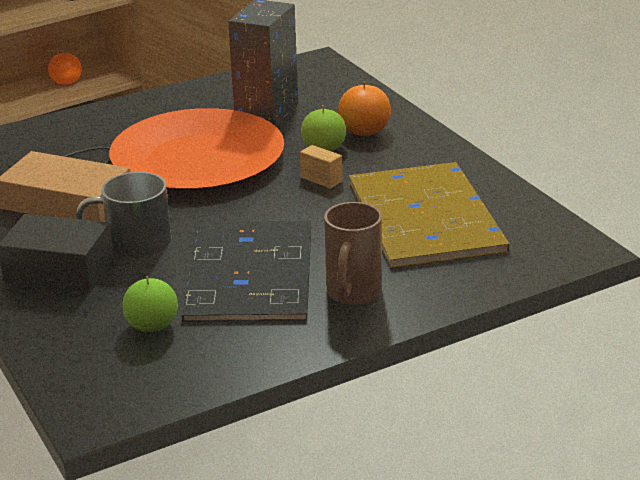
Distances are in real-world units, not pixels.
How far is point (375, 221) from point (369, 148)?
1.229ft

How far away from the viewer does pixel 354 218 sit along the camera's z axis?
1616mm

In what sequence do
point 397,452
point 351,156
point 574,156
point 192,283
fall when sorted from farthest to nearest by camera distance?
point 574,156 → point 397,452 → point 351,156 → point 192,283

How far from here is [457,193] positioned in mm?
1807

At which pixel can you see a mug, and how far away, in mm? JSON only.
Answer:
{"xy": [353, 252], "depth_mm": 1564}

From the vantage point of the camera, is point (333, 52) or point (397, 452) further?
point (397, 452)

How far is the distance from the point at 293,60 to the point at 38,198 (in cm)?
48.2

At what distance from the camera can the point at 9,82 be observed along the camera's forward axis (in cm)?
300.0

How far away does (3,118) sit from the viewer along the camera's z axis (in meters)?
2.845

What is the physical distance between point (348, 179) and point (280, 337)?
0.396 m

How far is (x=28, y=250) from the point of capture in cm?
162.9

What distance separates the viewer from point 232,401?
56.90 inches

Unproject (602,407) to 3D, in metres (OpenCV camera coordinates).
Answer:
(0.627, 0.372, 2.911)

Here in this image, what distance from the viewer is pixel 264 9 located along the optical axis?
1992 millimetres

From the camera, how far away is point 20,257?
163.7cm

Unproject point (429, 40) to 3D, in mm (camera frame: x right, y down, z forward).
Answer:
(394, -718, 4725)

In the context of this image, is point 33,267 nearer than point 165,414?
No

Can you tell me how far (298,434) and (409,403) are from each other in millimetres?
267
